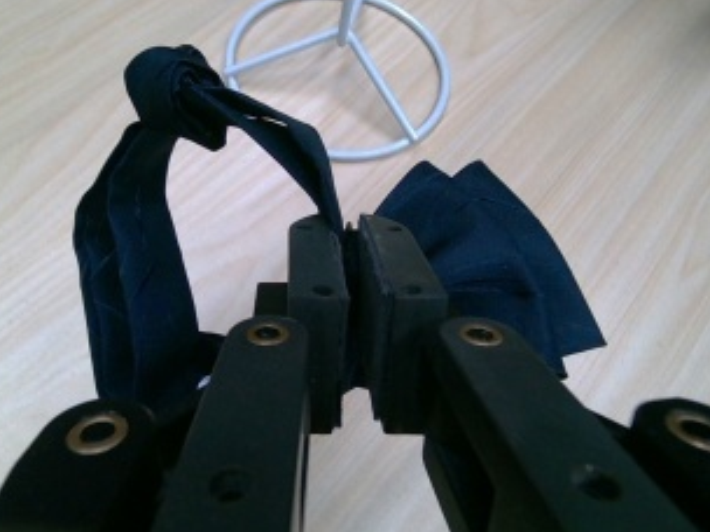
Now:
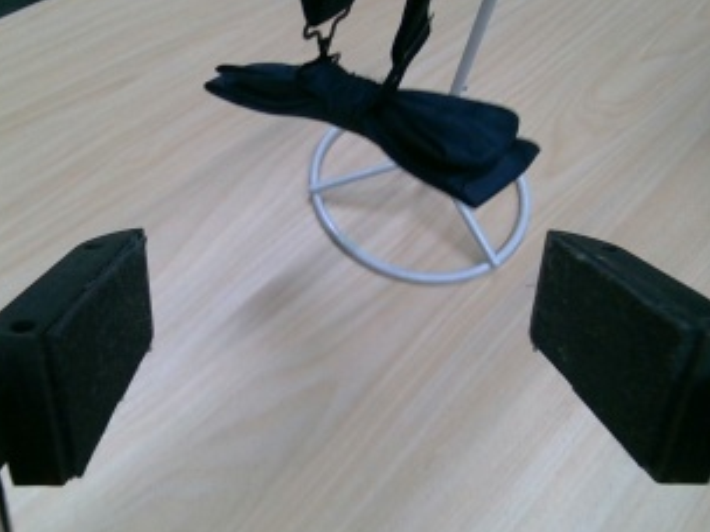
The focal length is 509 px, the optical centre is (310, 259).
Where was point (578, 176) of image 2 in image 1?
[499, 55]
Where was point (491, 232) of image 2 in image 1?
[412, 109]
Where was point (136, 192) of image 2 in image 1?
[41, 83]
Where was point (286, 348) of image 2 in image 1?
[204, 228]
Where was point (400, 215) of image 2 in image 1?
[319, 97]
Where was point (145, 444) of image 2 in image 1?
[61, 325]
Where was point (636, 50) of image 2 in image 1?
out of view
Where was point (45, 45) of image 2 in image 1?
out of view
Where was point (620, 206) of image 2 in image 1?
[539, 83]
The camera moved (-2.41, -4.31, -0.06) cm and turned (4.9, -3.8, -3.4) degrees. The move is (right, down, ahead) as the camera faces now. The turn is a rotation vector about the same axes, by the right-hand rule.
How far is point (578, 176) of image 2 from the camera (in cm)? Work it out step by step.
Same point in image 1: (499, 55)
Lens distortion: small
With the camera's turn undone = (499, 55) rotated by (-4.9, 3.8, 3.4) degrees = (543, 111)
Shift in y = 111 - 176 = -65 px
Pixels from centre = 111 - 259 = -148 px
Depth = (focal length × move down - pixels from centre × move ahead) / shift = (509 × (-4.31) - (-148) × (-0.06)) / (-65) = (-2193.79 - 8.88) / (-65) = -2202.67 / (-65) = 33.9 cm
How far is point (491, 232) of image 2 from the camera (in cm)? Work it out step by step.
Same point in image 1: (412, 109)
Lens distortion: small
With the camera's turn undone = (412, 109) rotated by (-4.9, 3.8, 3.4) degrees = (453, 160)
Shift in y = 160 - 232 = -72 px
Pixels from centre = 160 - 259 = -99 px
Depth = (focal length × move down - pixels from centre × move ahead) / shift = (509 × (-4.31) - (-99) × (-0.06)) / (-72) = (-2193.79 - 5.94) / (-72) = -2199.73 / (-72) = 30.6 cm
